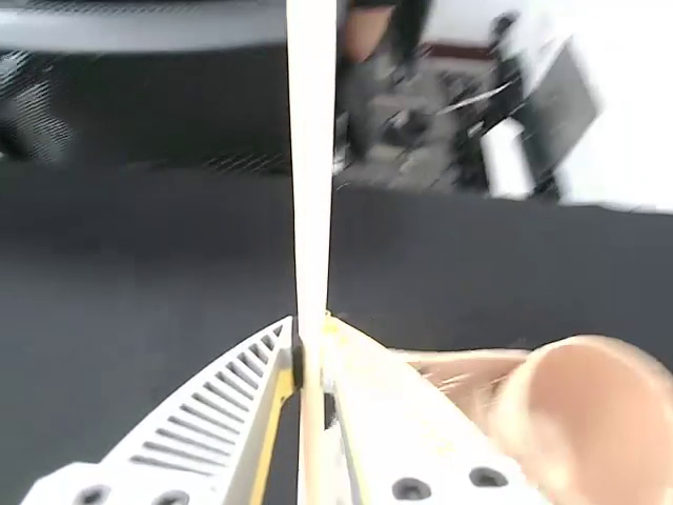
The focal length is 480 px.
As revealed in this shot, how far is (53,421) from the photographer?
0.341 meters

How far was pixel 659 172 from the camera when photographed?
94.5 centimetres

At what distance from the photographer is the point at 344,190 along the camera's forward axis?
1.587 ft

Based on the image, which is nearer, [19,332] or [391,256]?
[19,332]

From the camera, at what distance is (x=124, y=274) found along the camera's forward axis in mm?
407

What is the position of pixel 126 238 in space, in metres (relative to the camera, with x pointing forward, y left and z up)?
(0.425, 0.176, 0.007)

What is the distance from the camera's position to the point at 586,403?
0.830 feet

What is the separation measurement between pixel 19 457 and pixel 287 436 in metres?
0.184

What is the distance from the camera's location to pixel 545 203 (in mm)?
508

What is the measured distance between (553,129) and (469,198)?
98.6 centimetres

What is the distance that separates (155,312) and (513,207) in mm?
365

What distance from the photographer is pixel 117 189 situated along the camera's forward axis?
45.0 centimetres

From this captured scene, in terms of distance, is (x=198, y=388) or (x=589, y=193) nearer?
(x=198, y=388)

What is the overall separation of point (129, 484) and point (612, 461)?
254mm

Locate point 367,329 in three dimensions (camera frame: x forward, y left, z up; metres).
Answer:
(0.410, -0.036, -0.072)

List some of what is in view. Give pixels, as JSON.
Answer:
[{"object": "chopstick", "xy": [311, 159]}]

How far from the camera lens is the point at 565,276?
18.26 inches
